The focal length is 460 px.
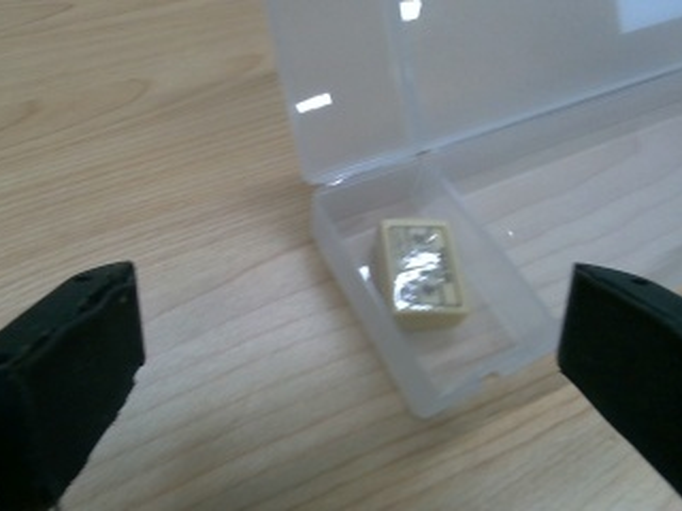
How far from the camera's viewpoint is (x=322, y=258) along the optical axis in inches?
5.99

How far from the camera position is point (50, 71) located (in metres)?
0.18

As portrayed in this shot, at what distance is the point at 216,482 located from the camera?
0.372 feet

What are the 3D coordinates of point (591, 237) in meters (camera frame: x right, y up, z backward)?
(0.090, 0.007, -0.174)

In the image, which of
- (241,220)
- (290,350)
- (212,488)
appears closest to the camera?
(212,488)

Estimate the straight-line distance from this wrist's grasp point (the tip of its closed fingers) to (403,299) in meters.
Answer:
0.03

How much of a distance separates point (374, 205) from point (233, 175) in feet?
0.17

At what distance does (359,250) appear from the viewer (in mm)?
156

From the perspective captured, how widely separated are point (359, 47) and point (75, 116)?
0.364 ft

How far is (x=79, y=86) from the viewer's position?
17.7 cm

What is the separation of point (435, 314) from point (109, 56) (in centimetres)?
17.0

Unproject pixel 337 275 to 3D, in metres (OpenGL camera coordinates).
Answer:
(-0.001, -0.006, -0.144)

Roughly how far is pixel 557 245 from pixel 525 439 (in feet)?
0.23

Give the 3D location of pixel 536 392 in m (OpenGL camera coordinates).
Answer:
(0.057, -0.040, -0.140)

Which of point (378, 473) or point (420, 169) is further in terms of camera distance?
point (420, 169)

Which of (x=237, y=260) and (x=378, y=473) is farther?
(x=237, y=260)

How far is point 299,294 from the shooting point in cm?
14.4

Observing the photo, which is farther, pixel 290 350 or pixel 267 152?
pixel 267 152

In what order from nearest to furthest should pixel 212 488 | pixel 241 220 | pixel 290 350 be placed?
pixel 212 488
pixel 290 350
pixel 241 220

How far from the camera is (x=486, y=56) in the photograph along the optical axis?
0.16 meters

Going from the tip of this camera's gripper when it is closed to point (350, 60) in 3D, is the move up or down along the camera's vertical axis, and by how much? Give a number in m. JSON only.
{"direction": "up", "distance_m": 0.066}

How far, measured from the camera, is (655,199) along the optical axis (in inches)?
7.46

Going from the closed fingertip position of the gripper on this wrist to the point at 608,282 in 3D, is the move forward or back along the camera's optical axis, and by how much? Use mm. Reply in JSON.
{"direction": "back", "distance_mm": 31}

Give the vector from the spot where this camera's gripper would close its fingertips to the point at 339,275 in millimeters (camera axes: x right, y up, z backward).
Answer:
(-1, 1, -29)

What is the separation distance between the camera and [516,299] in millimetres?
143

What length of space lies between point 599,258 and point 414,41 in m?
0.10

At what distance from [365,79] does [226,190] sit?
6.0 centimetres
